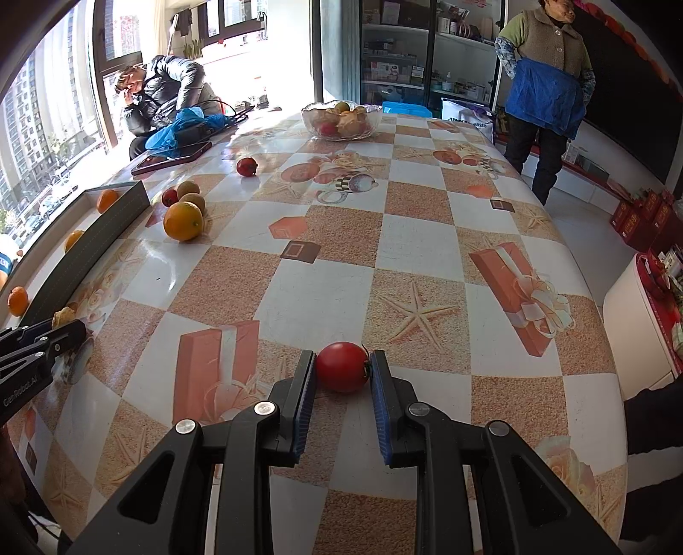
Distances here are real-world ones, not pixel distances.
* **d(the spot at (x=296, y=249), the spot at (x=324, y=93)):** 1.499 m
* **range to the round red tomato at (x=342, y=366):** 0.107 m
* **the spot at (x=287, y=300) camera depth:** 0.154 m
* **the spot at (x=287, y=300) to the round red tomato at (x=342, y=366) straight line:** 0.063 m
